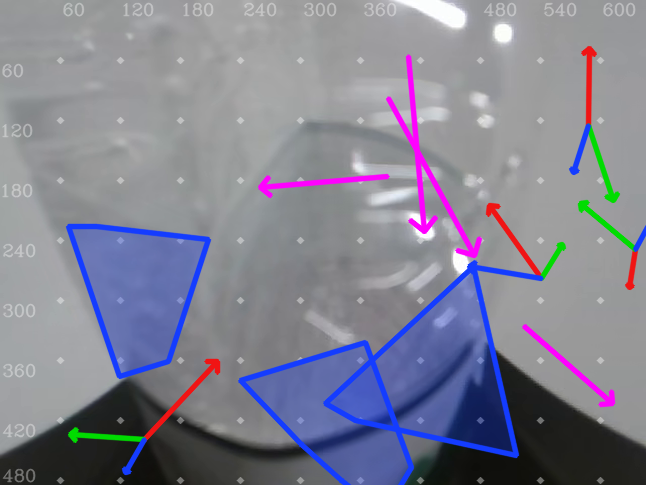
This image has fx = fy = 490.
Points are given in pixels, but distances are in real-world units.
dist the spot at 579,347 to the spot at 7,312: 37.3 centimetres
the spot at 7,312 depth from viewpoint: 32.8 centimetres
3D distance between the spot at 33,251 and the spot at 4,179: 5.5 centimetres
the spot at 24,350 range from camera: 34.3 centimetres
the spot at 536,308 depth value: 32.9 centimetres
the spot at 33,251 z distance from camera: 35.3 centimetres
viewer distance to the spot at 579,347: 32.1 centimetres
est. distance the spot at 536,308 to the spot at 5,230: 35.2 centimetres
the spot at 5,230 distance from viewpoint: 32.7 centimetres
